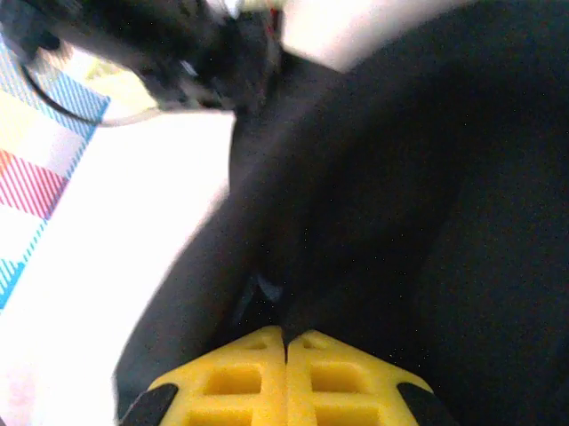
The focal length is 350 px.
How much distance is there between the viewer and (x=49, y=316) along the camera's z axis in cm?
49.4

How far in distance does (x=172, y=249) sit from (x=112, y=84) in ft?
0.92

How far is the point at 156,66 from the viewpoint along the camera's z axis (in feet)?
0.60

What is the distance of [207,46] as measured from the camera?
196 millimetres

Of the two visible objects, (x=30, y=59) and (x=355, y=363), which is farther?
(x=30, y=59)

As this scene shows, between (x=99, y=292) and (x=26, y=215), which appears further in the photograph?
(x=26, y=215)

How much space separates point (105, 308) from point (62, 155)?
1.226ft

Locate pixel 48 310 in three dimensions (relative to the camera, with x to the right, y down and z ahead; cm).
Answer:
(-33.6, 13.9, 50.1)

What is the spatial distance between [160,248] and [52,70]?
44.8 cm

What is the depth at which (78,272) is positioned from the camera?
0.50m

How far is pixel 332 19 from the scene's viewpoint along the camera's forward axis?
419 millimetres

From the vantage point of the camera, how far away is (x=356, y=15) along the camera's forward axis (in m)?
0.40

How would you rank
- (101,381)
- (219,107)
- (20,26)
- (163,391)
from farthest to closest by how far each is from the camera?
(101,381), (219,107), (20,26), (163,391)

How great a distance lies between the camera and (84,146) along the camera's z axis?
0.68 meters

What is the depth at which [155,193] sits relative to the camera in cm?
47.2

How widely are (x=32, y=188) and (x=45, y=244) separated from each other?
123 mm

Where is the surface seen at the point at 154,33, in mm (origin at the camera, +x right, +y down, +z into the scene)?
(-60, -86, 165)
